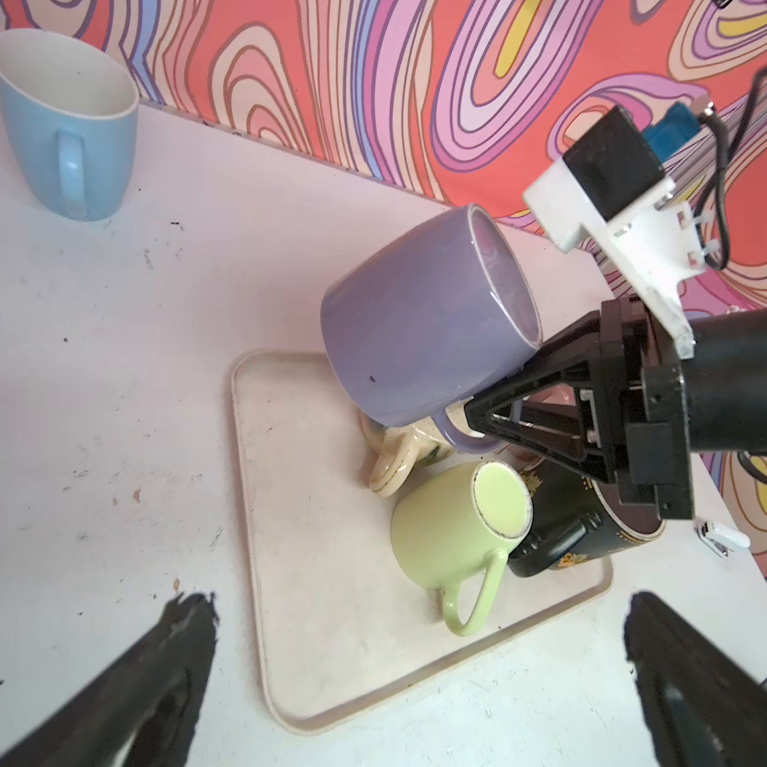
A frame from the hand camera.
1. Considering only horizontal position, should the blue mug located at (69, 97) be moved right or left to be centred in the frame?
right
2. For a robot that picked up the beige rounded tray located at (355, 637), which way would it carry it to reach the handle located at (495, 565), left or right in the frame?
right
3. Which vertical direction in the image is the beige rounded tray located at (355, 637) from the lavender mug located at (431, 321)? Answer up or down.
down
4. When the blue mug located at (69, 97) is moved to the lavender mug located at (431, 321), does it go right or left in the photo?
right
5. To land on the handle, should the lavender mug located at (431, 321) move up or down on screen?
down
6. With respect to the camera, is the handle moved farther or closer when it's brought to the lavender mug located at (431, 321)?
closer
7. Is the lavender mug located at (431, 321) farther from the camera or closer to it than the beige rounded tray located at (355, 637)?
closer
